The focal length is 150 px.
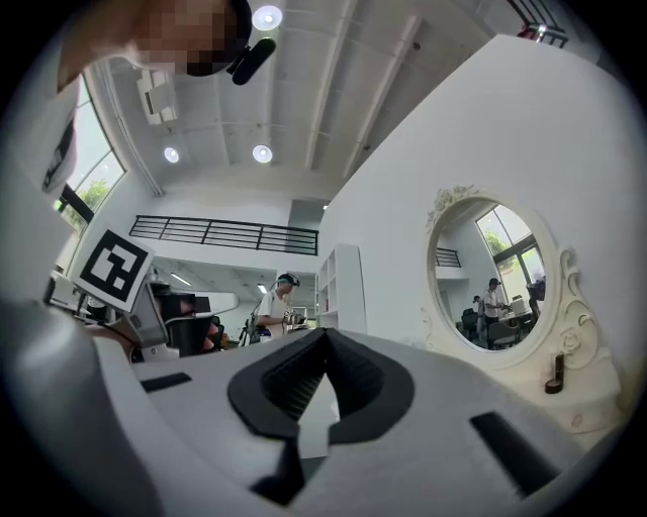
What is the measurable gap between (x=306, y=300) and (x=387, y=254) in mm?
4615

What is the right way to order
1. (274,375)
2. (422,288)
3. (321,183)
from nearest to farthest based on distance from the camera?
1. (274,375)
2. (422,288)
3. (321,183)

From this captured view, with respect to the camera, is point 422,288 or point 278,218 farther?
point 278,218

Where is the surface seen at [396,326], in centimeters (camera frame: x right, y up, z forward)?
(44.0, -44.2, 82.5)

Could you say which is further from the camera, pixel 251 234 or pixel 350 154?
pixel 350 154

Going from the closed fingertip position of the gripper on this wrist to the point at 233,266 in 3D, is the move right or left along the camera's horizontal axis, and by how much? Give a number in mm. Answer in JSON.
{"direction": "left", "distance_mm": 2133}

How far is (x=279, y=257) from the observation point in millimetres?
3605

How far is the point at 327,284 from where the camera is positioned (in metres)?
1.691

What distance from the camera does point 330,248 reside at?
8.964 feet

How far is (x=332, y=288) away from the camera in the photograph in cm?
151.2

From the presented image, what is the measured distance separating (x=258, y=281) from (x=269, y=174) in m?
3.601

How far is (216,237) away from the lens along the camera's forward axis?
341.4 centimetres

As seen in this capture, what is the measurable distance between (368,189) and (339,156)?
3.935 m

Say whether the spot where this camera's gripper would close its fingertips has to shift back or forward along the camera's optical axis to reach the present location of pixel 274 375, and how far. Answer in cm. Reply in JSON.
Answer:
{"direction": "back", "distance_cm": 4.9}

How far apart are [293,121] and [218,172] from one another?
305.8cm

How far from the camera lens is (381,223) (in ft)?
3.770

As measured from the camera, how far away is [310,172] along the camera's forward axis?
5181 mm

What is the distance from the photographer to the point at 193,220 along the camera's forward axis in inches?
131.62

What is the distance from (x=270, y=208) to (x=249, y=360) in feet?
15.913

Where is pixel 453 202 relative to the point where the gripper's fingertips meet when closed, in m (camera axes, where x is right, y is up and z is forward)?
(0.540, 0.268, 0.394)

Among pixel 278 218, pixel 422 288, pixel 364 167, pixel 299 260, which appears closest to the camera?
pixel 422 288

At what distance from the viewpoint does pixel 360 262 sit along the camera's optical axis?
1466mm

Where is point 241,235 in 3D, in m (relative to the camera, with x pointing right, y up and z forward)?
(-2.161, 0.479, 3.642)

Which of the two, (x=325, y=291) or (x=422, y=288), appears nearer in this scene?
(x=422, y=288)

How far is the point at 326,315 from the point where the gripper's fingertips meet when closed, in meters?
1.746

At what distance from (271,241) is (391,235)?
3382 millimetres

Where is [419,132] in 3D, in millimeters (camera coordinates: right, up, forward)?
(604, 778, 724)
